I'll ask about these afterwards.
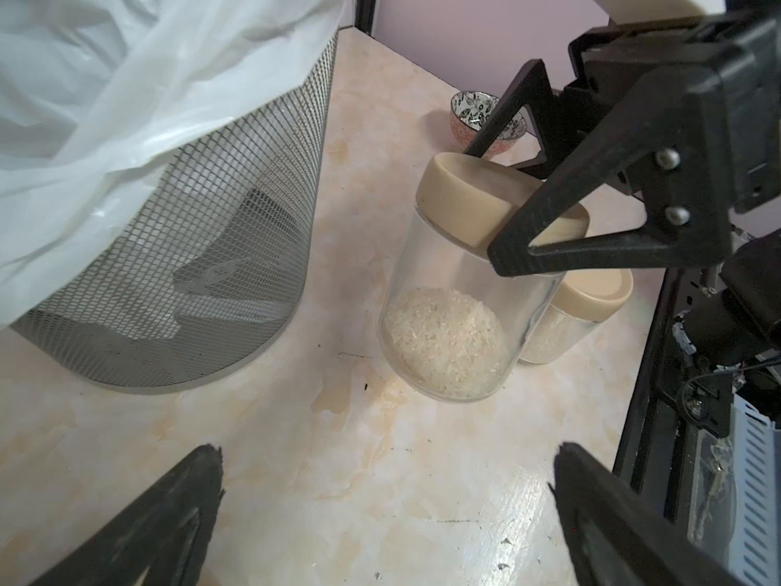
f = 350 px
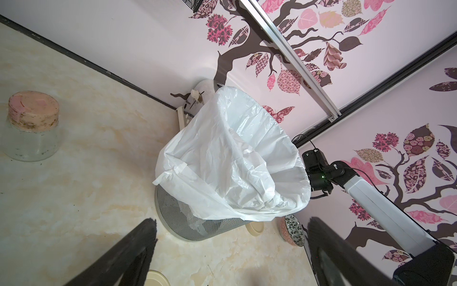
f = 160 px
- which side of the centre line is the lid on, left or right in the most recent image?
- Left.
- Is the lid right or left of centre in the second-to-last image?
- Right.
